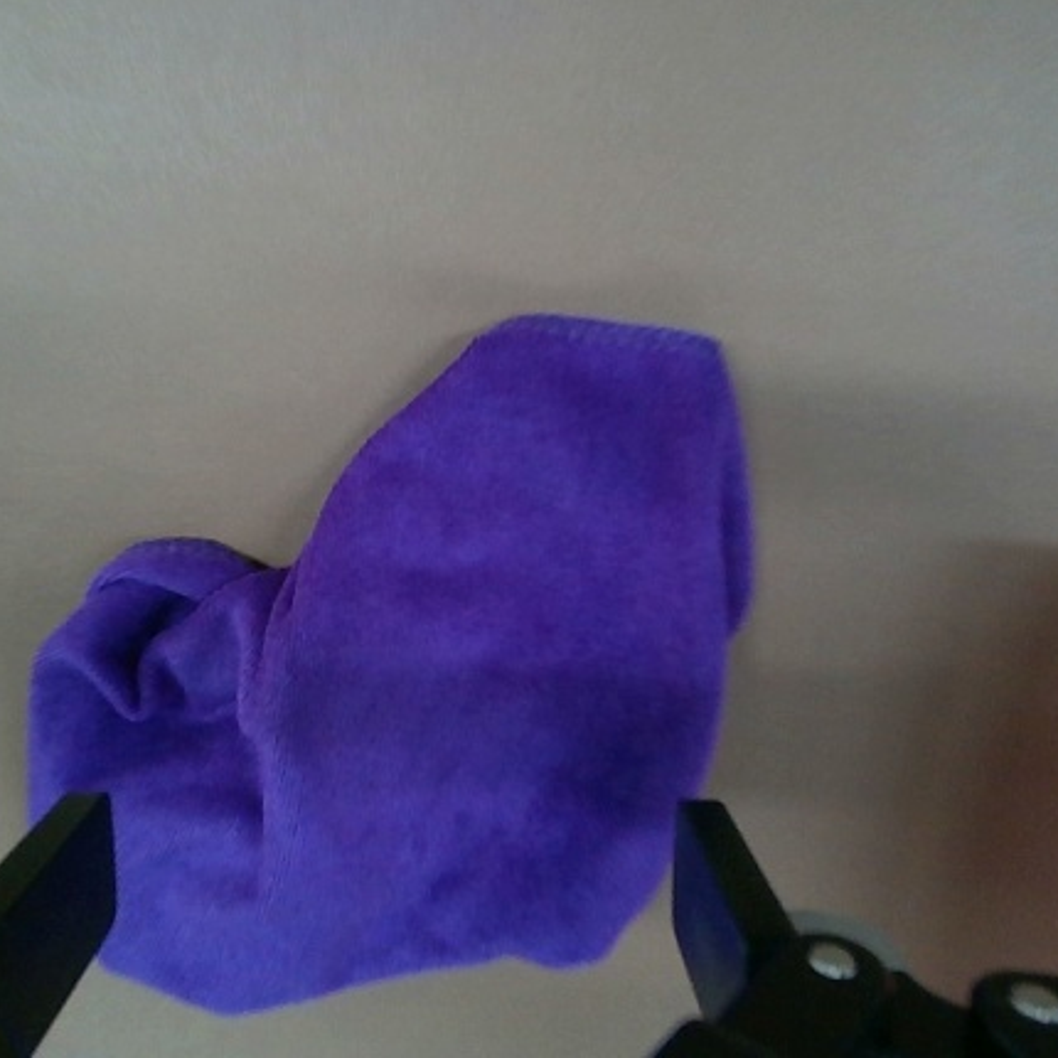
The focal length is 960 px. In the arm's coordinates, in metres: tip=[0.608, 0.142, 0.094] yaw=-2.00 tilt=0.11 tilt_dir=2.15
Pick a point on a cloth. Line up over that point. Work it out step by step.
Cloth: at (421, 663)
Going straight down, the gripper lands at: (437, 646)
Error right in the picture ≈ -0.004 m
Error up in the picture ≈ -0.004 m
Picture right, in the arm's axes = (cos(yaw), sin(yaw)) = (cos(-2.00), sin(-2.00)) = (-0.416, -0.909)
Picture up, in the arm's axes = (-sin(yaw), cos(yaw)) = (0.909, -0.416)
Move = error right * picture right + error up * picture up = -0.004 * (-0.416, -0.909) + (-0.004) * (0.909, -0.416) = (-0.002, 0.005) m
New position = tip + move = (0.608, 0.142) + (-0.002, 0.005) = (0.606, 0.147) m
Length of the move = sqrt((-0.002)^2 + 0.005^2) = 0.005 m
Lined up already (within 0.02 m)? 0.005 < 0.02, so yes
